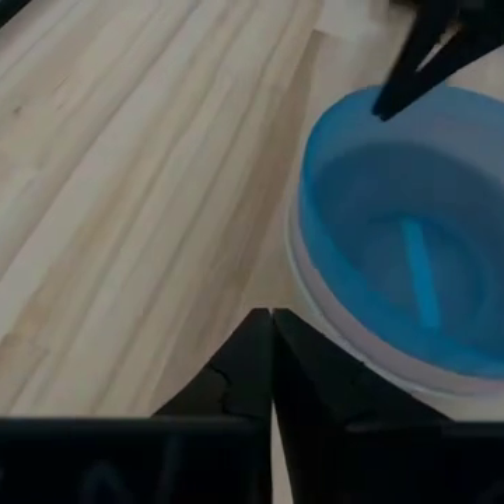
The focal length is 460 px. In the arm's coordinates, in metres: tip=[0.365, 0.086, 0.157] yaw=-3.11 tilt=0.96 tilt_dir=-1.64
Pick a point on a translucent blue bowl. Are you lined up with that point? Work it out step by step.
Translucent blue bowl: pixel (476, 238)
Spot straight below the gripper: (212, 460)
Gap right in the image ~ 0.161 m
Gap up in the image ~ 0.127 m
Image right, in the arm's axes = (cos(yaw), sin(yaw)) = (cos(-3.11), sin(-3.11)) = (-1.000, -0.032)
Image up, in the arm's axes = (-sin(yaw), cos(yaw)) = (0.032, -1.000)
Move = gap right * image right + gap up * image up = 0.161 * (-1.000, -0.032) + 0.127 * (0.032, -1.000) = (-0.157, -0.132) m
New position = tip + move = (0.365, 0.086) + (-0.157, -0.132) = (0.208, -0.046) m
Length of the move = sqrt((-0.157)**2 + (-0.132)**2) = 0.205 m
Lined up (within 0.02 m)? 0.205 >= 0.02, so no
